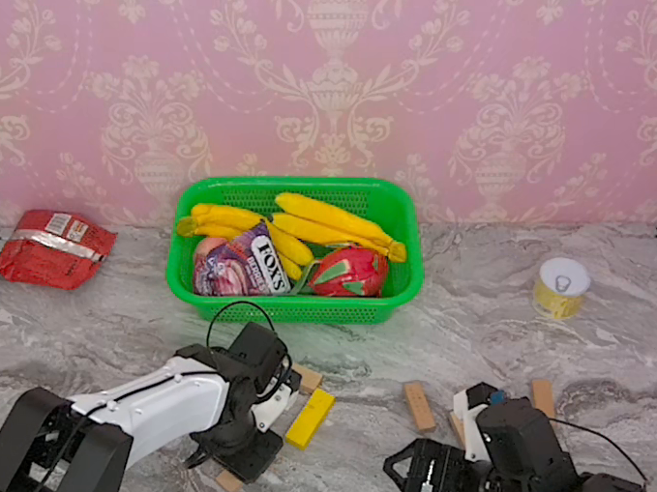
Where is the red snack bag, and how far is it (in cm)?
(53, 249), 116.7 cm
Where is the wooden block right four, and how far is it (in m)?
(544, 394), 1.022 m
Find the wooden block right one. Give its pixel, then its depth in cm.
(416, 394), 101.1 cm
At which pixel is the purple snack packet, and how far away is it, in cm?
(250, 263), 108.7 cm
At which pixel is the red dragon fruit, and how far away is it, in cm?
(345, 271), 105.6 cm
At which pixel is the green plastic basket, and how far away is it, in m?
(396, 208), 1.149 m
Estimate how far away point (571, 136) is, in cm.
110.9
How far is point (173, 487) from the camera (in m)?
0.939
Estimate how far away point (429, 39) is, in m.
0.988
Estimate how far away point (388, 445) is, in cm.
98.0
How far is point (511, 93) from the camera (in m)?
1.056
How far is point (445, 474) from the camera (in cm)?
77.0
